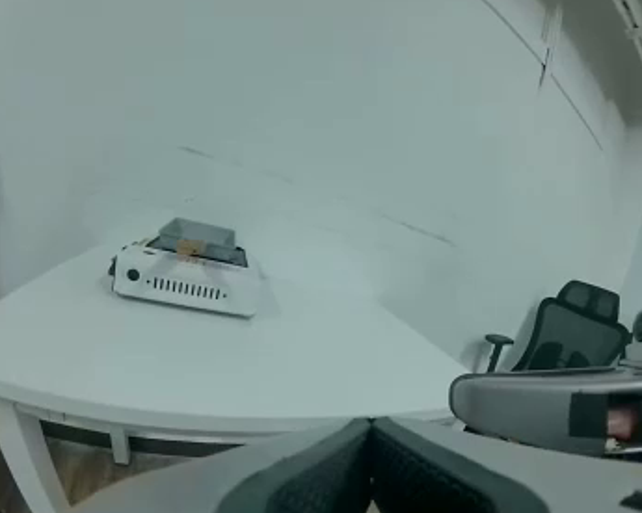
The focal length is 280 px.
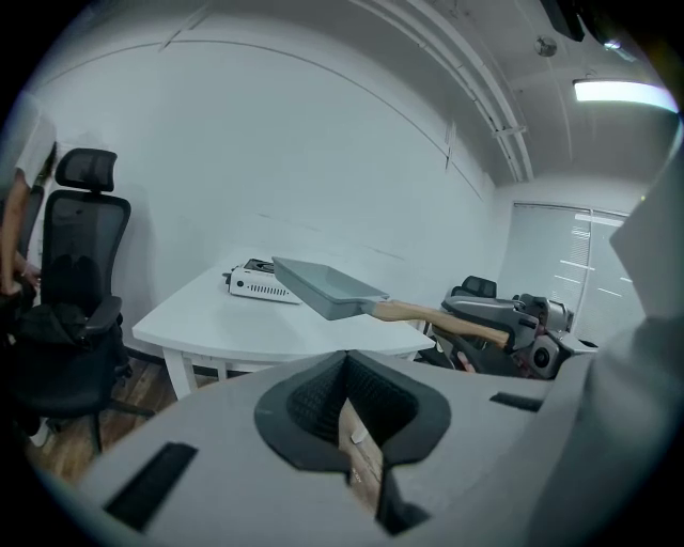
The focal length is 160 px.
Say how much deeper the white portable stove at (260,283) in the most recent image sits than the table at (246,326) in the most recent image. 14.5cm.
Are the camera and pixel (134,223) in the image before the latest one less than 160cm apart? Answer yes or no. Yes.
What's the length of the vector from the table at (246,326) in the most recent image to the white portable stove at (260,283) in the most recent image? 18.1cm.
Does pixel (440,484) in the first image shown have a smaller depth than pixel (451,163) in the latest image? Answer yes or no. Yes.
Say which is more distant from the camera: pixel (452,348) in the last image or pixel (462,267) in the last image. Pixel (462,267) in the last image.
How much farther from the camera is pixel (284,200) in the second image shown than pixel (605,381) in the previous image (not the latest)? 72.3cm.
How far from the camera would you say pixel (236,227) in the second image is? 72.5cm.
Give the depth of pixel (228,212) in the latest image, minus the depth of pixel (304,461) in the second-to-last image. 61.9cm.
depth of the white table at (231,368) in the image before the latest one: 39.2cm.
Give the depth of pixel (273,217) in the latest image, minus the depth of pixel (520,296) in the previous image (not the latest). -54.3cm.
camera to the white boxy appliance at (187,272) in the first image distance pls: 50.4cm.
